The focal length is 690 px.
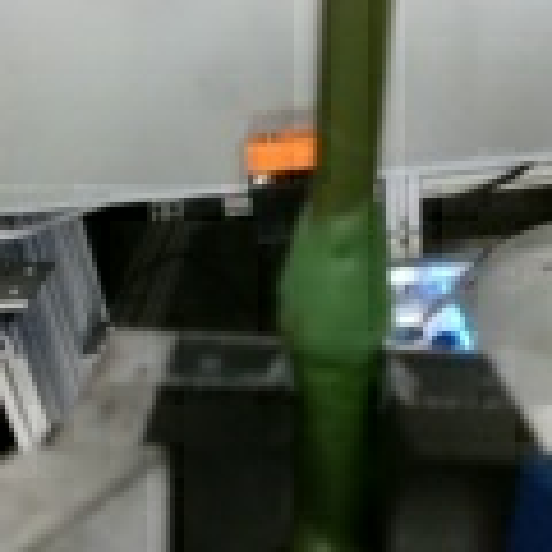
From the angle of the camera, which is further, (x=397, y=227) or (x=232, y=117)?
(x=397, y=227)

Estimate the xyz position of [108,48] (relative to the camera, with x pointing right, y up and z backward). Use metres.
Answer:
(-0.086, 0.113, -0.320)

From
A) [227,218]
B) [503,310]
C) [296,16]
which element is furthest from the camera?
[227,218]

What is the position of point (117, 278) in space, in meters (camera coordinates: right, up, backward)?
(-0.270, 0.029, -1.041)

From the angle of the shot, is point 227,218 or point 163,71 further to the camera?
point 227,218

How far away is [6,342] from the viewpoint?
0.428 meters

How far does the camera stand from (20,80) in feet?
1.073

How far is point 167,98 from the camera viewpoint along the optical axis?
0.331 meters

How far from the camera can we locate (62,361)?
1.627 ft

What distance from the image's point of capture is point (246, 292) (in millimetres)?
1292

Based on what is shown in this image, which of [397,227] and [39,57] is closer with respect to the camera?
[39,57]

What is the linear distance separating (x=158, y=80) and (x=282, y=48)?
0.196ft

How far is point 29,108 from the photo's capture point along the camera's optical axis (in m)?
0.333

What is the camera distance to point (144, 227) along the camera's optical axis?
3.617 ft

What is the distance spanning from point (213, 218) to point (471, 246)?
0.774 metres

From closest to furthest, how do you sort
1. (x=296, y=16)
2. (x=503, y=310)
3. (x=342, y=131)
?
(x=342, y=131)
(x=296, y=16)
(x=503, y=310)

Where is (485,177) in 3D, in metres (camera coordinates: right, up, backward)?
(0.319, 0.207, -1.197)

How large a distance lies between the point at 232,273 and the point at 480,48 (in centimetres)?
95.7

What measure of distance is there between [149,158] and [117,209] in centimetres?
81.5

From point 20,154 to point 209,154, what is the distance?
0.300 ft

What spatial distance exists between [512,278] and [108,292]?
703mm

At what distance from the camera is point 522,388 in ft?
1.362

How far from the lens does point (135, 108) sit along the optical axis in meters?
0.333
